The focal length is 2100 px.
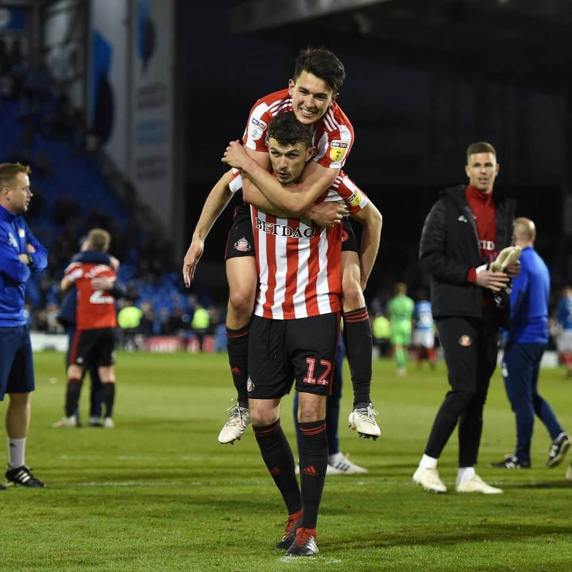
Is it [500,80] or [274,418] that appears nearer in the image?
[274,418]

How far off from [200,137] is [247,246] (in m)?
69.5

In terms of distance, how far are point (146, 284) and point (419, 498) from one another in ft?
196

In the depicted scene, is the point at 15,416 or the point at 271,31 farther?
the point at 271,31

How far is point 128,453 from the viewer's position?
63.3 ft

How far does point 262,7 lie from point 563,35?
9594 mm

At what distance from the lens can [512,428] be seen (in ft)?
81.7

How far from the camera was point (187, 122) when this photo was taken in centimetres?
7856

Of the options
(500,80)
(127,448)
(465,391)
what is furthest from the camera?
(500,80)

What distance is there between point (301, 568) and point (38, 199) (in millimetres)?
63244

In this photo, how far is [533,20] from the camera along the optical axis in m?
62.7

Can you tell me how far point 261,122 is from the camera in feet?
33.0

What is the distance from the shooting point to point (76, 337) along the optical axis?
24.5 metres

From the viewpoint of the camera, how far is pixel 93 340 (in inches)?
963

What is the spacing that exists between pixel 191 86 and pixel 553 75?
1352 cm

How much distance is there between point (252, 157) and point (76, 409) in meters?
14.6

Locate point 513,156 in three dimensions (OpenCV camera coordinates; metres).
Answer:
(8.00, -4.55, 73.82)

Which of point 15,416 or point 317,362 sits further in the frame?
point 15,416

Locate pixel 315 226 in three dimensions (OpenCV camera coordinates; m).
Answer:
(0.14, -0.29, 10.14)

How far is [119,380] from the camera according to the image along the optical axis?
4024 centimetres

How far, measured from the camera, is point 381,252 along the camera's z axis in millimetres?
78102

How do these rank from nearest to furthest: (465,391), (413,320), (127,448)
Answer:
(465,391) < (127,448) < (413,320)

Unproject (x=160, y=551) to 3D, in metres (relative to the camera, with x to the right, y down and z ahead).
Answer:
(-0.60, 1.26, 9.96)
